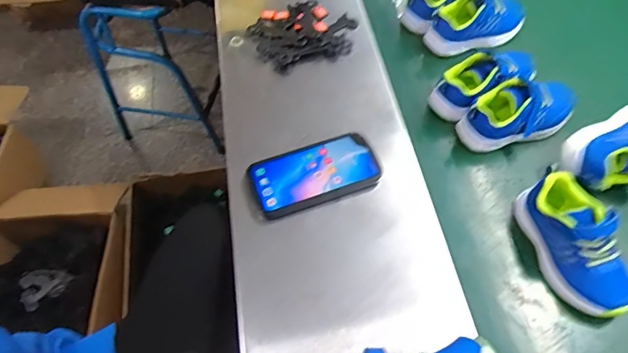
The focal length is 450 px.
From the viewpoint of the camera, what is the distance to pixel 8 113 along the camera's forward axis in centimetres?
139.7

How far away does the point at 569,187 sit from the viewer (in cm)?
51.0

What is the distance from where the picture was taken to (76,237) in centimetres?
110.4

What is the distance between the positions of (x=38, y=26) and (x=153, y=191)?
1212 mm

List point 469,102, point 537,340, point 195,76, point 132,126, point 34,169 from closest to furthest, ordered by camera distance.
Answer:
point 537,340 < point 469,102 < point 34,169 < point 132,126 < point 195,76

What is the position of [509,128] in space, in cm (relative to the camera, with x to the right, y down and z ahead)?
(25.3, -6.2, 58.6)

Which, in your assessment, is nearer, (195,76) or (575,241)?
(575,241)

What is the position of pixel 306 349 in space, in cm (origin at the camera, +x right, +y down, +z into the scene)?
(-0.8, 18.7, 48.9)

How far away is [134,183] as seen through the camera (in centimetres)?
112.8

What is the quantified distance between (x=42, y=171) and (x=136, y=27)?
61.4cm

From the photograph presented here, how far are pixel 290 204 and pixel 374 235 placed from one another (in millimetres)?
106

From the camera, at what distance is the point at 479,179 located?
0.60m

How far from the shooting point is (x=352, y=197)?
21.96 inches

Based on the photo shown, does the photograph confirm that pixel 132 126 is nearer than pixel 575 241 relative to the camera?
No

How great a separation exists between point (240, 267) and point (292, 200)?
98mm

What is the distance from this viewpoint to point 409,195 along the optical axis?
55.1cm

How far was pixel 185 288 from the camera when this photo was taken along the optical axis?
0.54 m

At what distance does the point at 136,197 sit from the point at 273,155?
26.17 inches

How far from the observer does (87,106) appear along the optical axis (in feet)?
4.98

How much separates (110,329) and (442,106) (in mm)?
488

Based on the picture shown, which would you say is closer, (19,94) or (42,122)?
(19,94)

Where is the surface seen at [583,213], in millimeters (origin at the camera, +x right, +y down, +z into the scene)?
(295, 41, 495)

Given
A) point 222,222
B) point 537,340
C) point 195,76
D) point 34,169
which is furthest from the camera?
point 195,76
